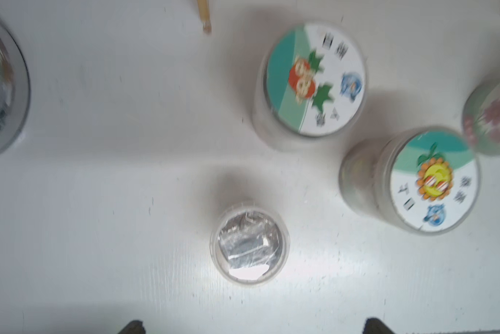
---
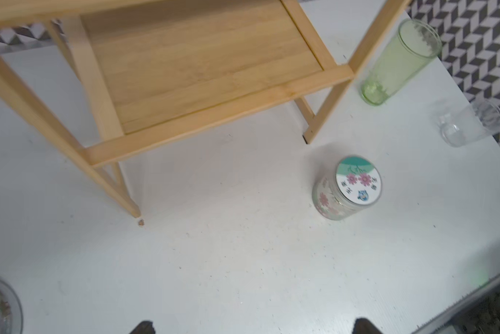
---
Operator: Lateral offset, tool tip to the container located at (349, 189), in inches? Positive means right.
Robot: +6.3
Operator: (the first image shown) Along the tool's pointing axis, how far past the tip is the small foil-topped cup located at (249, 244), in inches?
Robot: 4.2
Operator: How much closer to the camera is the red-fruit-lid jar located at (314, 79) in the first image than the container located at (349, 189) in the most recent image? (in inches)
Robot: 7.3
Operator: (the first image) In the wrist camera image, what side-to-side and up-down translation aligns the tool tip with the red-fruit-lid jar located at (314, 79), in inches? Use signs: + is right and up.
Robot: (+2.1, +2.8)
